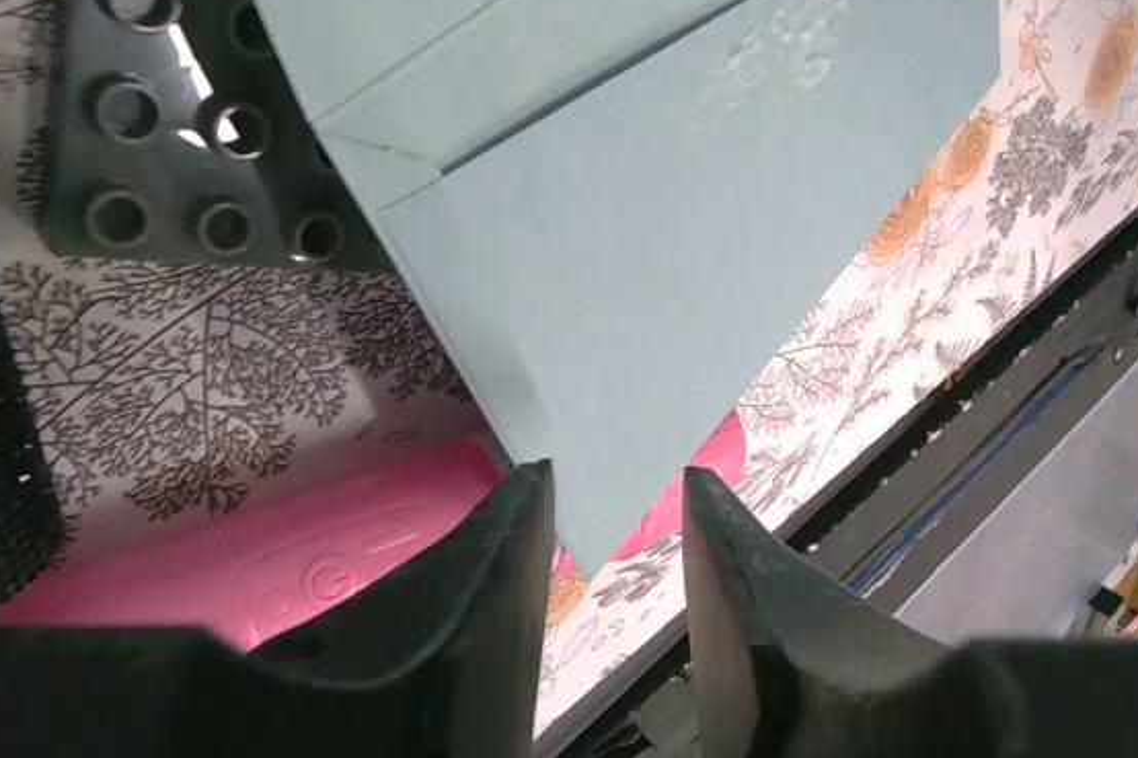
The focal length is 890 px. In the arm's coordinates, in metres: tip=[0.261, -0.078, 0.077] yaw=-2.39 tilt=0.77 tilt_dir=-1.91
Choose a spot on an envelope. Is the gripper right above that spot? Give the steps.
Envelope: at (639, 72)
Going straight down, the gripper lands at: (531, 424)
Gap right in the picture ≈ 0.036 m
Gap up in the picture ≈ 0.056 m
Picture right, in the arm's axes = (cos(yaw), sin(yaw)) = (cos(-2.39), sin(-2.39)) = (-0.731, -0.683)
Picture up, in the arm's axes = (-sin(yaw), cos(yaw)) = (0.683, -0.731)
Move = gap right × picture right + gap up × picture up = 0.036 × (-0.731, -0.683) + 0.056 × (0.683, -0.731) = (0.012, -0.066) m
New position = tip + move = (0.261, -0.078) + (0.012, -0.066) = (0.273, -0.144) m
Length of the move = √(0.012² + (-0.066)²) = 0.067 m
Lined up (within 0.02 m)? 0.067 ≥ 0.02, so no
